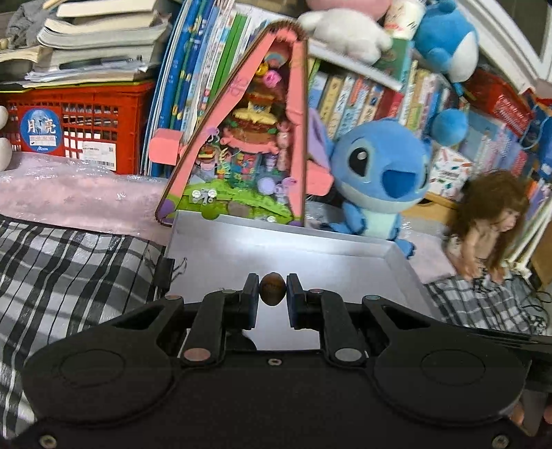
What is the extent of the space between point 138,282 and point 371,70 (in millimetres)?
401

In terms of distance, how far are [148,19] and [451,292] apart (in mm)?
554

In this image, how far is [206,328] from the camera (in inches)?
2.79

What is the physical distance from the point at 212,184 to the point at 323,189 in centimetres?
14.0

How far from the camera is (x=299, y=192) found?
28.4cm

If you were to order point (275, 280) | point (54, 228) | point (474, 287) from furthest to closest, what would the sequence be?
point (474, 287) → point (54, 228) → point (275, 280)

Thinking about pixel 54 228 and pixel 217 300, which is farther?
pixel 54 228

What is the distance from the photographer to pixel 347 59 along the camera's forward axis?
310 mm

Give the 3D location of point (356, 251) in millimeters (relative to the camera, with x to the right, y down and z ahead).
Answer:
(110, 46, 331)

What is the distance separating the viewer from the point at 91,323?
0.489ft

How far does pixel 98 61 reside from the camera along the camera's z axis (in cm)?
21.6

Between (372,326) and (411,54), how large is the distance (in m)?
0.44

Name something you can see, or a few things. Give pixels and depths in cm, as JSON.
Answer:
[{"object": "white tray", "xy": [397, 254], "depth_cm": 33.3}]

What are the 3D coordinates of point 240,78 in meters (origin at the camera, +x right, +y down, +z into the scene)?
(-0.029, -0.121, 0.201)

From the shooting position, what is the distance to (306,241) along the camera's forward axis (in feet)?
1.00

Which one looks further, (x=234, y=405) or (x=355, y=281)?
(x=355, y=281)

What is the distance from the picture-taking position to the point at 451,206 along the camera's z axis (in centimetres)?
45.8

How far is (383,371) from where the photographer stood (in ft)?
0.16
